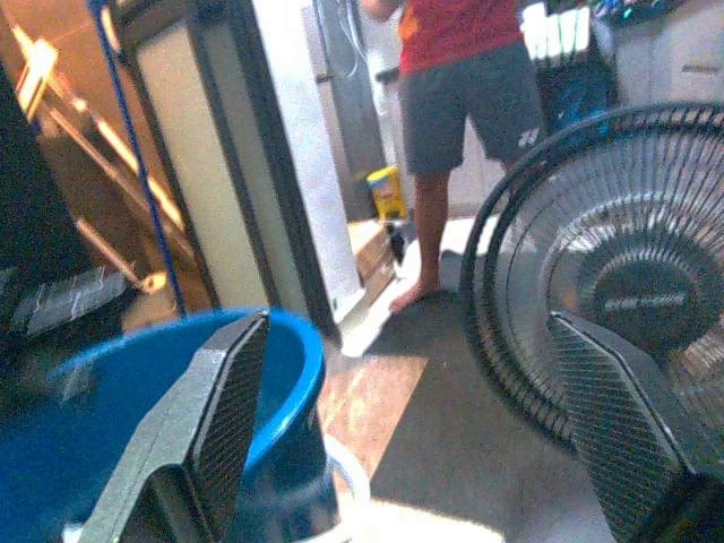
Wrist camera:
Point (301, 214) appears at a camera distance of 119.4 cm.
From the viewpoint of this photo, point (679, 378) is 38.2 cm away.
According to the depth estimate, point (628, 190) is 38.4 cm from the camera.
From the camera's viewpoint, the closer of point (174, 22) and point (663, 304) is point (663, 304).
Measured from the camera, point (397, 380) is 112.0 cm away.
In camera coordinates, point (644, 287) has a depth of 37.7 cm.
